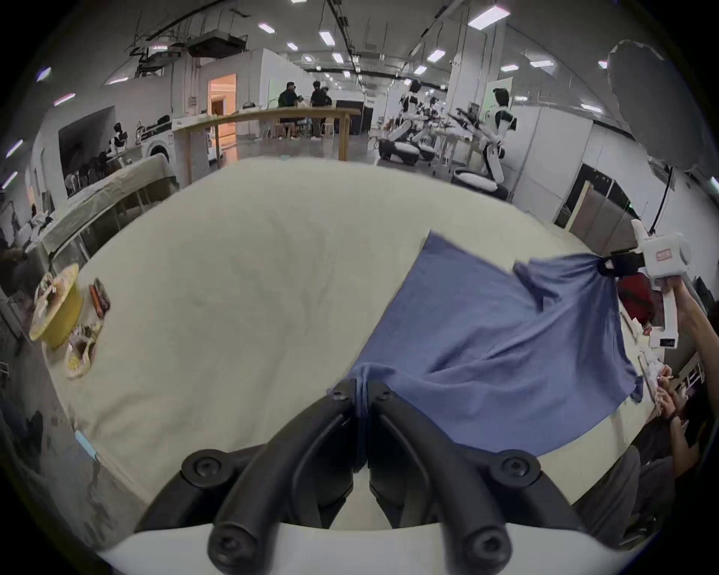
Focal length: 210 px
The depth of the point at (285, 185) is 57.2 centimetres.
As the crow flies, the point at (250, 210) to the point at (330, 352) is 40.1 centimetres.
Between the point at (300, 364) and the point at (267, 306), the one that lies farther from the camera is the point at (267, 306).
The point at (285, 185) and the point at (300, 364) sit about 56.3 centimetres from each other.
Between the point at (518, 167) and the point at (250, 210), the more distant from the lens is the point at (518, 167).
